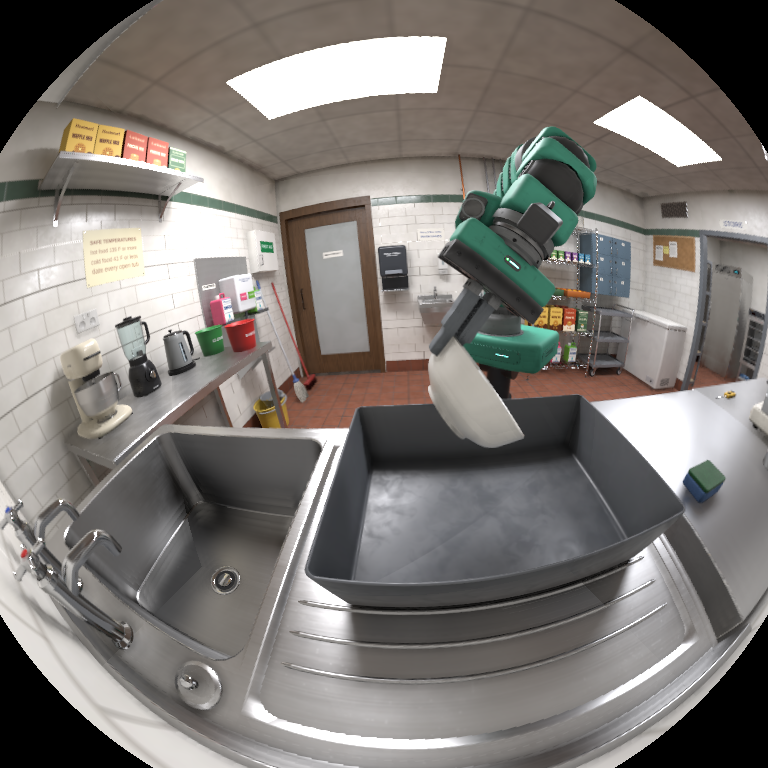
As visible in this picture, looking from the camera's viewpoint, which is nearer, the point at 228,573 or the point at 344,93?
the point at 228,573

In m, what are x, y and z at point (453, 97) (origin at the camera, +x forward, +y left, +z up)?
(1.087, -0.493, 2.034)

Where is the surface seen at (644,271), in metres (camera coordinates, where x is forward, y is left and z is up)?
(2.372, -3.802, 1.642)

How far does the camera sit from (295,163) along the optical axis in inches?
82.35

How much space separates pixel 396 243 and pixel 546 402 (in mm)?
2776

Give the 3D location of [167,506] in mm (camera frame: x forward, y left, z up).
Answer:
(590, 675, -382)

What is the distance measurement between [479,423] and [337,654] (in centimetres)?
29.7

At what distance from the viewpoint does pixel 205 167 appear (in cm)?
129.8

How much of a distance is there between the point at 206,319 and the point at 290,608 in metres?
1.977

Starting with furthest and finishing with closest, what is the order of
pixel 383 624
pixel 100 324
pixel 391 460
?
1. pixel 100 324
2. pixel 391 460
3. pixel 383 624

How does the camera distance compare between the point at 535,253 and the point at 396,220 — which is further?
the point at 396,220

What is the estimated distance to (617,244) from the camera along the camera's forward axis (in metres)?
2.110

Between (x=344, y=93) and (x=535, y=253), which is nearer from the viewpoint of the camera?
(x=535, y=253)

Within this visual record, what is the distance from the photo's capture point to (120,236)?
786mm

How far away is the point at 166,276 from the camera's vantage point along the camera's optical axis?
1.210m

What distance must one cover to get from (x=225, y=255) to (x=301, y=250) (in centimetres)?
123.1

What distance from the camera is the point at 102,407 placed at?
0.597 metres

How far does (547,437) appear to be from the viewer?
46.2 centimetres

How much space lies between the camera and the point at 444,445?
48.3cm

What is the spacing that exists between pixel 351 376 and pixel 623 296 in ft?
12.284

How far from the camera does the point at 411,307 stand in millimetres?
3005

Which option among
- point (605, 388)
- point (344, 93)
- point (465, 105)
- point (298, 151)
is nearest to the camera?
point (344, 93)

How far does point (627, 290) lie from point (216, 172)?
15.224 feet
